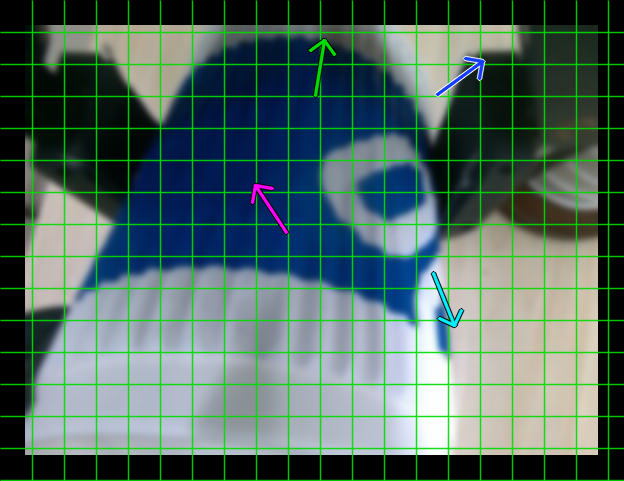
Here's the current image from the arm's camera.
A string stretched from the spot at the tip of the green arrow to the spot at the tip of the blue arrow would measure 31 millimetres.
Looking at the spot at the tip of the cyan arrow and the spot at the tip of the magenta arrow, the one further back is the spot at the tip of the cyan arrow.
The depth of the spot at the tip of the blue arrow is 71 millimetres.
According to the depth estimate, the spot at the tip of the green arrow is 67 millimetres from the camera.
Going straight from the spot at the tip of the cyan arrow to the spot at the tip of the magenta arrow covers 173 millimetres.
